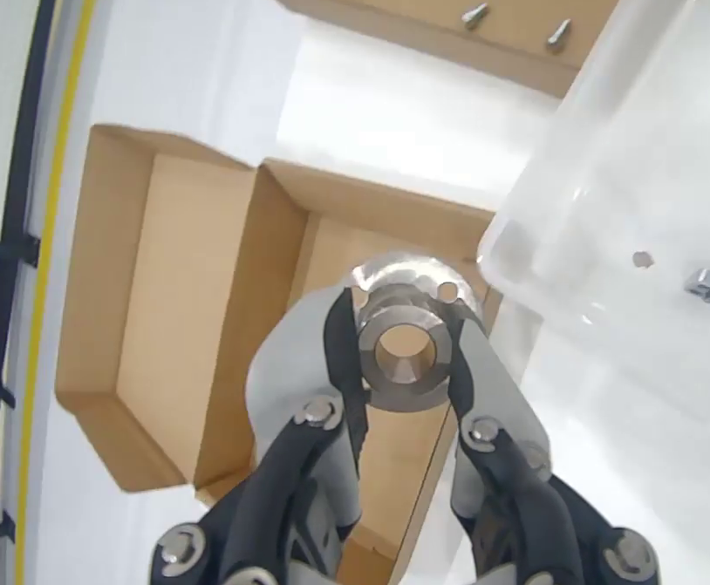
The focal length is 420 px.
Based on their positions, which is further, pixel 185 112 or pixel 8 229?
pixel 8 229

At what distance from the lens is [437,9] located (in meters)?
0.34

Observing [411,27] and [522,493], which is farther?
[411,27]

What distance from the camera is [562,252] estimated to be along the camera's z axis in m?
0.30

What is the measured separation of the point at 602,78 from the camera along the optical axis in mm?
231

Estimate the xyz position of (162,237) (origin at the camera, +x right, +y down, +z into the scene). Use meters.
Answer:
(-0.193, -0.055, 0.433)

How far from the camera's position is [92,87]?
58.13 inches

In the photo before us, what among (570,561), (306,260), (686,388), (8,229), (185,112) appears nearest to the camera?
(570,561)

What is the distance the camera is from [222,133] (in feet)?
3.88

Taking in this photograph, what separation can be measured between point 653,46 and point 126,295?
0.53 m

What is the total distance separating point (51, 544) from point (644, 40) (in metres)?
2.37

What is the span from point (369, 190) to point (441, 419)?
189 mm

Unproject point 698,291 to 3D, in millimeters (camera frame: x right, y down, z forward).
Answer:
(226, -2, 257)

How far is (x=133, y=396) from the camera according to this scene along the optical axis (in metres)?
0.45

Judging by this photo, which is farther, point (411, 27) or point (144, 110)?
point (144, 110)

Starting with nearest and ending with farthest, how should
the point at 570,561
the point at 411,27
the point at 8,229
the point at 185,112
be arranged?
1. the point at 570,561
2. the point at 411,27
3. the point at 185,112
4. the point at 8,229

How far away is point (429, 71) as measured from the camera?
1.125ft

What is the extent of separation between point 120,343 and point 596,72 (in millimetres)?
507

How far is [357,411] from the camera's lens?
0.11 metres

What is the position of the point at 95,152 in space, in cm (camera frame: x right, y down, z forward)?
(-26.8, -14.5, 44.8)

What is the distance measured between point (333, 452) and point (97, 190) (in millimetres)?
471

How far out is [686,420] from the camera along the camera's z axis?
257mm

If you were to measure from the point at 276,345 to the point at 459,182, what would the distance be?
26.2 cm
